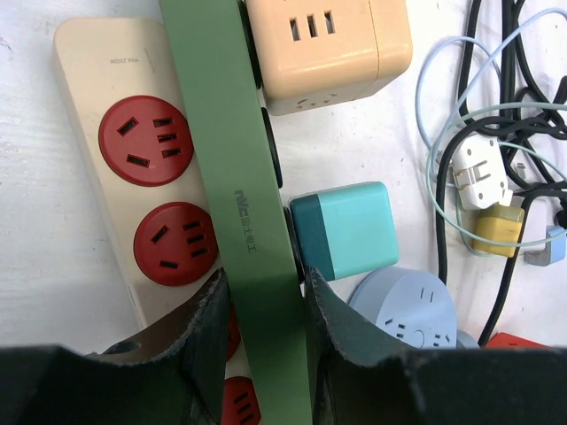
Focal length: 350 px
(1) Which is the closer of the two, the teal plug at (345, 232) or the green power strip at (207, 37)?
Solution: Looks like the green power strip.
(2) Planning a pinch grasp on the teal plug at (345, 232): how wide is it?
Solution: About 4 cm across.
